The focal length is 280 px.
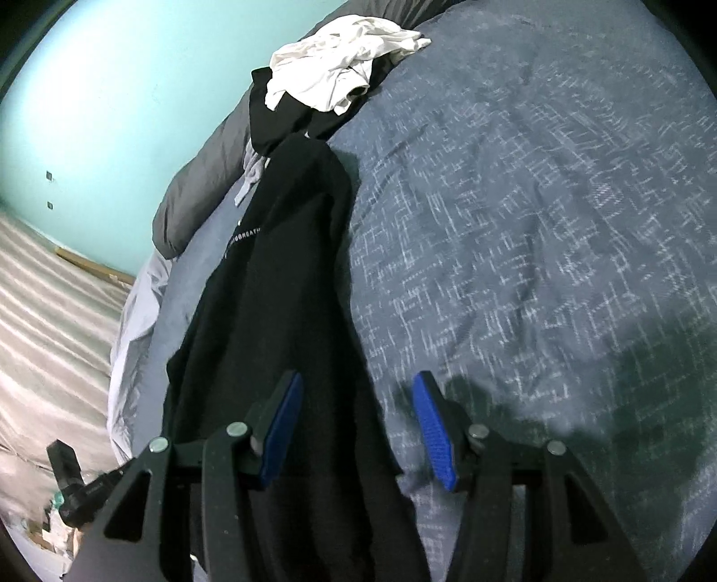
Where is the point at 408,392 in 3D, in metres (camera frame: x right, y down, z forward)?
(0.029, 0.050, 0.151)

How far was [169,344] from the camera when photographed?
62.7 centimetres

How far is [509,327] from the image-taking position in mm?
122

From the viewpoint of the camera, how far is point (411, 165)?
21.7 cm

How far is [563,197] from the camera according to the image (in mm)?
114

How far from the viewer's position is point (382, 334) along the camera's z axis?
0.592 feet

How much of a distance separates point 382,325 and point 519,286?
0.092m

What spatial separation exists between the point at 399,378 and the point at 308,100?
0.510 metres

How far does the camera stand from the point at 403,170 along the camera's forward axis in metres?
0.221

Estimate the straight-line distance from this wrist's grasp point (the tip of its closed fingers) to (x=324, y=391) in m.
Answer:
0.040

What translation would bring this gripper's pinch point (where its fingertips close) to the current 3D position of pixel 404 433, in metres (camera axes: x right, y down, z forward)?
(0.025, 0.036, 0.013)

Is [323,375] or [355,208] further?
[355,208]

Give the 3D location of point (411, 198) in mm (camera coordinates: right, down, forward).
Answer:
(42, -84, 201)

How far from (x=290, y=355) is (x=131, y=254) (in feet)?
6.562

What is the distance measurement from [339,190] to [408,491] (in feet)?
0.822

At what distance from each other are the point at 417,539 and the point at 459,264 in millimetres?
158

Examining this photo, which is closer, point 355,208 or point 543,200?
point 543,200

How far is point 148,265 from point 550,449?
162.9cm

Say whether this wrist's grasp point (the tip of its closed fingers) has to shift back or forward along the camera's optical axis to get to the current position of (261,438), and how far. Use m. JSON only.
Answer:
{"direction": "back", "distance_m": 0.057}

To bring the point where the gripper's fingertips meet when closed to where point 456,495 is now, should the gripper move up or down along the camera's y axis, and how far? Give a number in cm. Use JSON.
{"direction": "down", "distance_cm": 5.5}

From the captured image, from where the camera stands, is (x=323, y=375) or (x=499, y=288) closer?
(x=499, y=288)

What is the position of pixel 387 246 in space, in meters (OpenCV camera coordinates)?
(0.022, -0.045, 0.204)

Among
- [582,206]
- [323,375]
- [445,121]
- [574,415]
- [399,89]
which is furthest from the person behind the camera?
[399,89]

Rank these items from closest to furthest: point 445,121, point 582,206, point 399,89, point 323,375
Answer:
point 582,206
point 323,375
point 445,121
point 399,89

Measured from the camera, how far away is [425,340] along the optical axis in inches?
6.09

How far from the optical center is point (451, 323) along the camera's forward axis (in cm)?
14.6

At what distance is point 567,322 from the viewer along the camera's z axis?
10.1 cm
